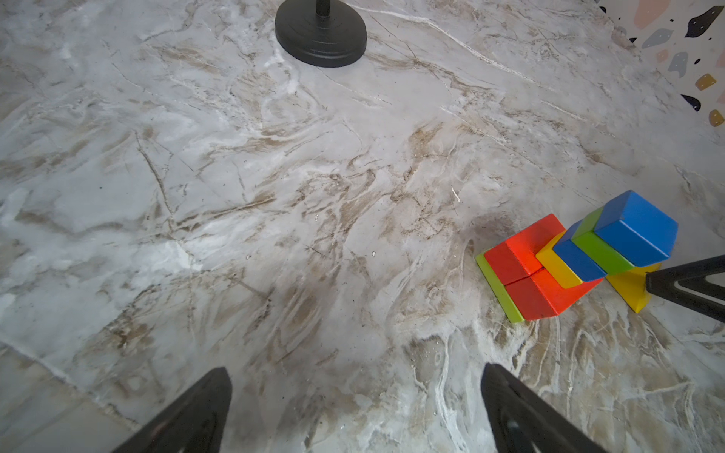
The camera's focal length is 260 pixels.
Is the yellow block at x=567, y=279 beyond where the jaws end up after a 2 in advance along their pointing direction? Reply YES or NO.

YES

Would a 7 in advance of the TCP along its approach vector fall short of the round black stand at x=321, y=30? Reply YES or NO.

YES

The gripper needs to line up with the yellow block at x=567, y=279; what side-to-side move does that take? Roughly is fine.

Approximately 6 in right.

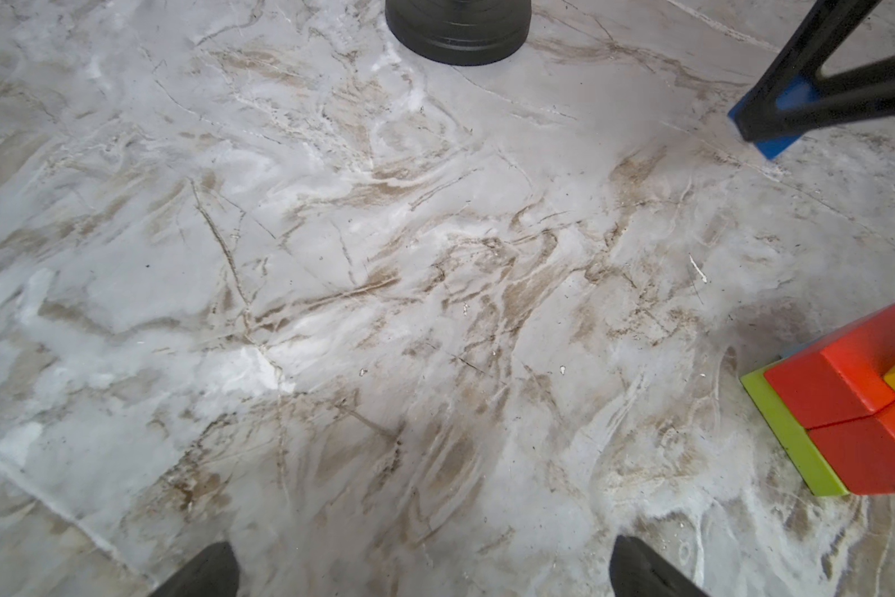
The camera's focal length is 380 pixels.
Is the round black stand at x=453, y=28 beyond where the jaws end up after a 23 in advance along their pointing direction? Reply YES or NO.

NO

The gripper needs to line up with the round black stand at x=453, y=28; what side-to-side move does that take? Roughly is fine.

Approximately 1 in right.

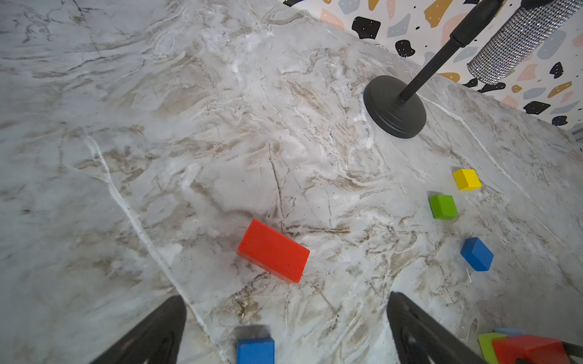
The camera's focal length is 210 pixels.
Is the blue cube at x=476, y=253 beyond where the jaws end up after a 8.1 in advance along their pointing direction? Reply YES or NO.

NO

The gripper needs to line up with the yellow cube at x=466, y=177; what side-to-side move does that take? Roughly is fine.

Approximately 11 in right.

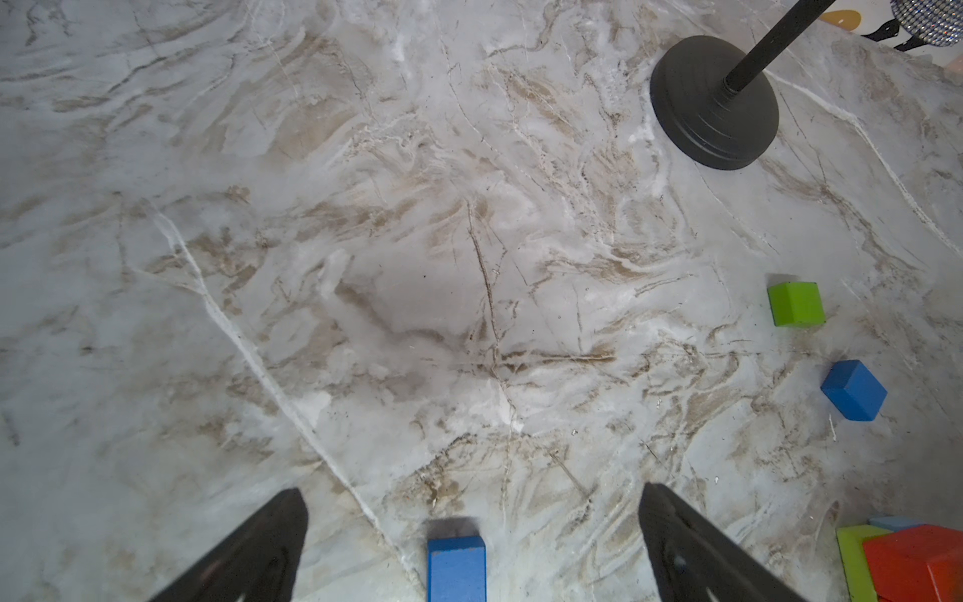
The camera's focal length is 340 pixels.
Is the black round stand at x=713, y=101 beyond where the jaws end up after a 4 in advance along their pointing direction? Reply YES or NO.

YES

The gripper needs to line up with the black round stand at x=713, y=101; what side-to-side move does that take? Roughly is fine.

Approximately 8 in right.

